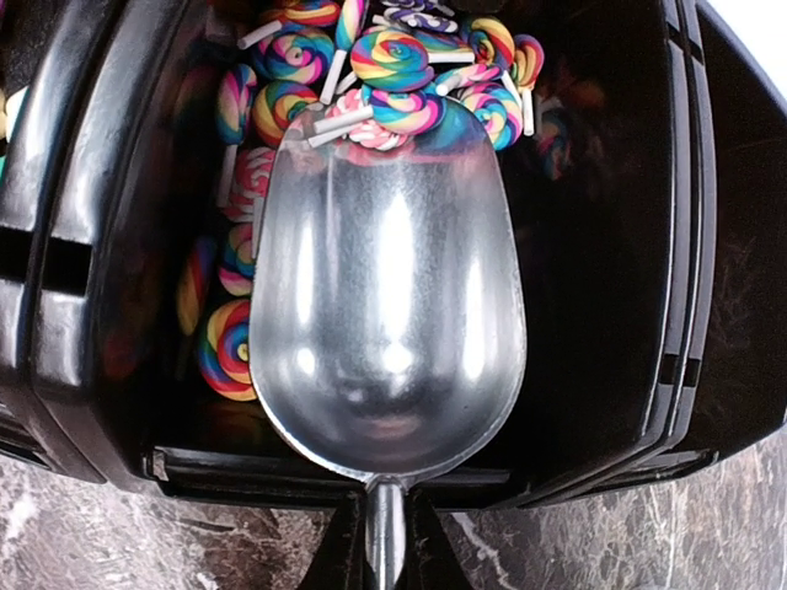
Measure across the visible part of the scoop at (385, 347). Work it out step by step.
True span ≈ 5.9 cm
Endpoints: (250, 357), (525, 338)
Span in the image = √((525 - 250)² + (357 - 338)²) = 276 px
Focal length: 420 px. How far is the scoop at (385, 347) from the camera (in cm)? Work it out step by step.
Depth = focal length · true span / span in the image = 420 · 5.9 / 276 = 9.0 cm
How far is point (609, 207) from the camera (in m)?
0.097
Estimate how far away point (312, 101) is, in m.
0.110
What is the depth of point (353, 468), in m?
0.076
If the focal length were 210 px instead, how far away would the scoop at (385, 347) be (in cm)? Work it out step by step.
Depth = focal length · true span / span in the image = 210 · 5.9 / 276 = 4.5 cm
